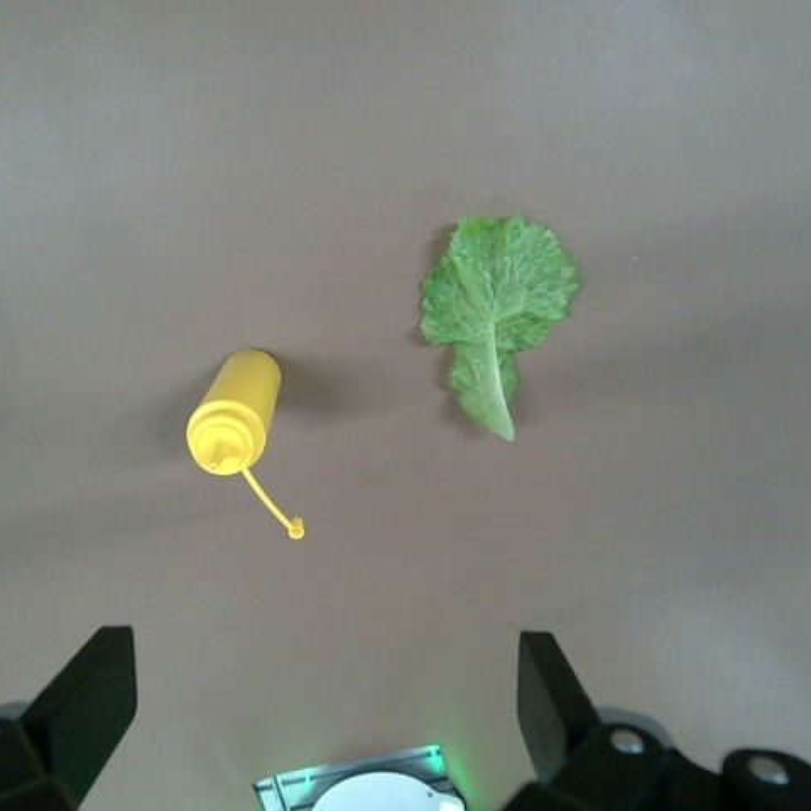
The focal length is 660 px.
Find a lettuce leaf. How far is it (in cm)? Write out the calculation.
Location: (500, 286)
Endpoints: (455, 390), (528, 221)
Apparent size = √((528 - 455)² + (390 - 221)²) = 184 px
Physical size ≈ 14.1 cm
Distance from the camera = focal length × physical size / apparent size = 660 × 14.1 / 184 = 50.6 cm
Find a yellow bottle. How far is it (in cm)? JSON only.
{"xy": [230, 421], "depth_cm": 38.5}
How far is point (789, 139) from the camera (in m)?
0.491
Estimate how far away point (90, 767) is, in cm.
12.7
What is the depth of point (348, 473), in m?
0.562
